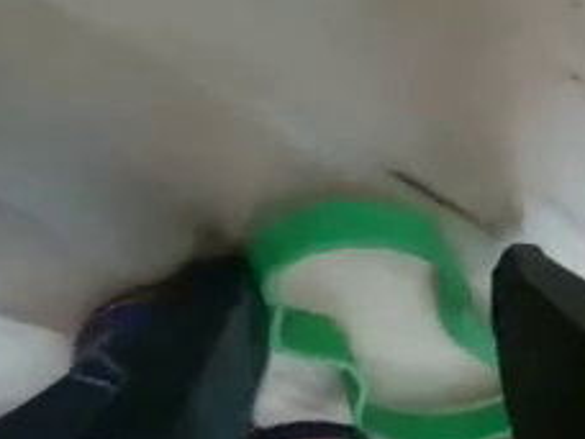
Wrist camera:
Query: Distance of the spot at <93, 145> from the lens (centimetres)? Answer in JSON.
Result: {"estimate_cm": 8.1}
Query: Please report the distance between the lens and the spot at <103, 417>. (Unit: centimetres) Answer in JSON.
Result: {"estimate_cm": 6.4}
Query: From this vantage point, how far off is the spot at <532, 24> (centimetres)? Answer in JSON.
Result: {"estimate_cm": 7.8}
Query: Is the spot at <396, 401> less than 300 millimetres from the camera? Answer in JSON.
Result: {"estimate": true}
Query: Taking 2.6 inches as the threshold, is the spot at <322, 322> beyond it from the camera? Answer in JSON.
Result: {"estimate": true}
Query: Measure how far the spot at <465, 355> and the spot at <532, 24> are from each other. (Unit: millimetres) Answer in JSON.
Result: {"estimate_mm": 64}
